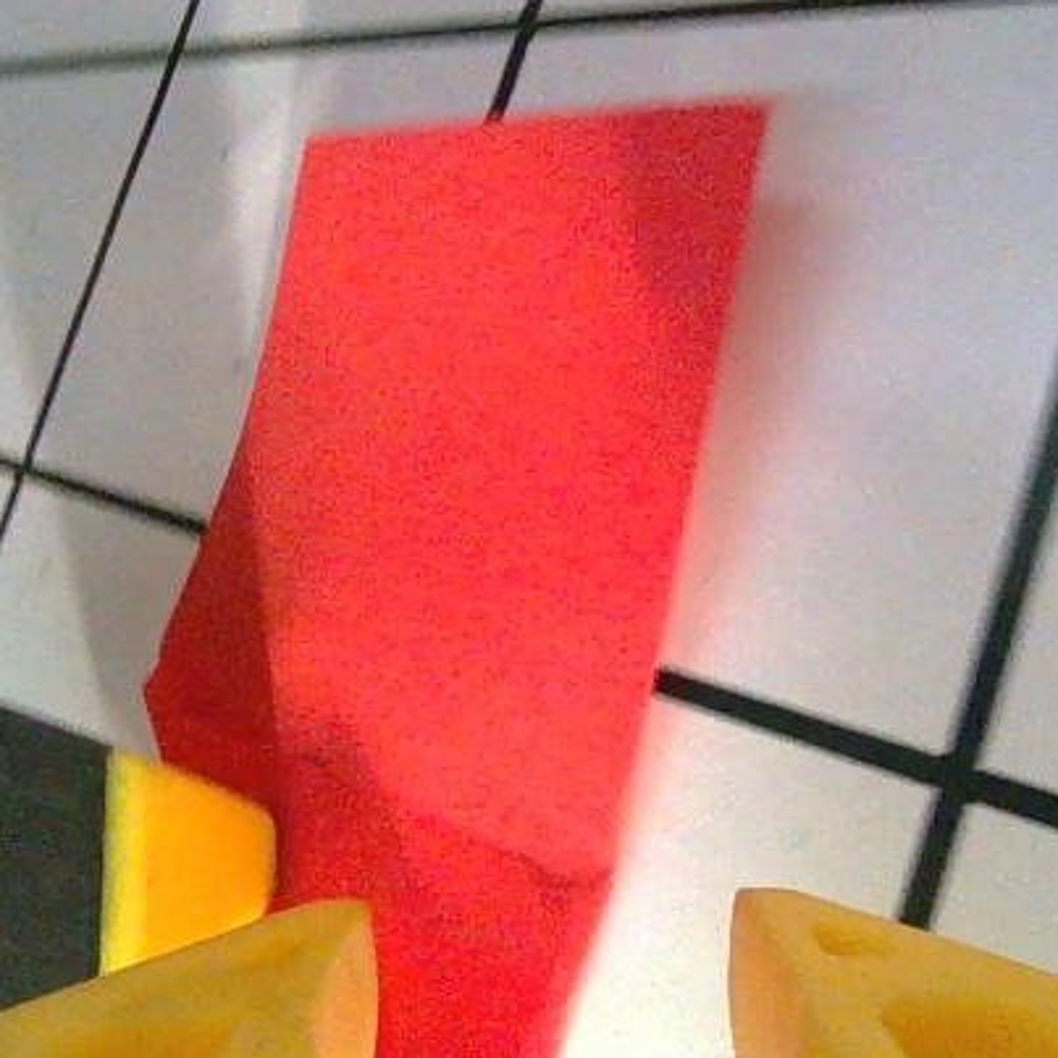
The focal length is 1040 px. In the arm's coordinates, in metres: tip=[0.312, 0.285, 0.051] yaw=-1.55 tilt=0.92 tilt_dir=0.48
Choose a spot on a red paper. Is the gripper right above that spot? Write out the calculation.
Red paper: at (410, 647)
Going straight down, the gripper lands at: (717, 940)
Offset right in the picture ≈ -0.045 m
Offset up in the picture ≈ 0.043 m
Picture right, in the arm's axes = (cos(yaw), sin(yaw)) = (cos(-1.55), sin(-1.55)) = (0.021, -1.000)
Picture up, in the arm's axes = (-sin(yaw), cos(yaw)) = (1.000, 0.021)
Move = offset right * picture right + offset up * picture up = -0.045 * (0.021, -1.000) + 0.043 * (1.000, 0.021) = (0.042, 0.046) m
Target = tip + move = (0.312, 0.285) + (0.042, 0.046) = (0.354, 0.331) m
Length of the move = sqrt(0.042^2 + 0.046^2) = 0.062 m
Lined up (within 0.02 m)? 0.062 >= 0.02, so no
